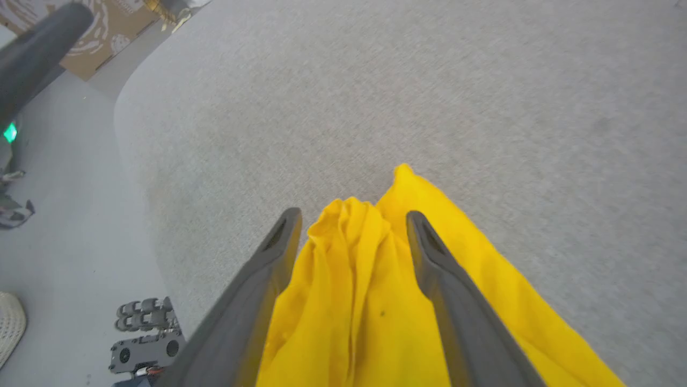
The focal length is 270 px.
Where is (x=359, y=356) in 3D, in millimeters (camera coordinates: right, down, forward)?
(8, 93, 151)

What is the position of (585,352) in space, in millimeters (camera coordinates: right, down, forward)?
(115, 76, 123)

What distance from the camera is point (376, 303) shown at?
0.15 meters

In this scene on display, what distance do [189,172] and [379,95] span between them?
200mm

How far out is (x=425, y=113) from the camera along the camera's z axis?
0.20m

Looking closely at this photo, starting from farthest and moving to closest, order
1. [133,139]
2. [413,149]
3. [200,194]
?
1. [133,139]
2. [200,194]
3. [413,149]

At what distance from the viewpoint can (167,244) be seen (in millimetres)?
254

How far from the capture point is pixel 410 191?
17.0 cm

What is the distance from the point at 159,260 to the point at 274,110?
0.598ft

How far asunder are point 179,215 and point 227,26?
0.25 meters

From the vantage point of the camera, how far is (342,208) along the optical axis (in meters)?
0.18

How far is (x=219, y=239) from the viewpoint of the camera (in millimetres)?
227

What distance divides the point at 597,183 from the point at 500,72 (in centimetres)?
10.0

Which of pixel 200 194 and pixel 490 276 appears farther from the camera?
pixel 200 194

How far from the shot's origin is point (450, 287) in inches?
2.89

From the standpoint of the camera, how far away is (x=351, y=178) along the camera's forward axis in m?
0.20

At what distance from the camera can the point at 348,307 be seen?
15.6 centimetres

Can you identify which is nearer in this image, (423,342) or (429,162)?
(423,342)

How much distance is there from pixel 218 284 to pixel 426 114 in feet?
0.69

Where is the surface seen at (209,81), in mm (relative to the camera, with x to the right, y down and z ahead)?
(-157, -129, 304)

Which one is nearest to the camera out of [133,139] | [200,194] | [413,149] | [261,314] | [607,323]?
[261,314]

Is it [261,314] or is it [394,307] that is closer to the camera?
[261,314]
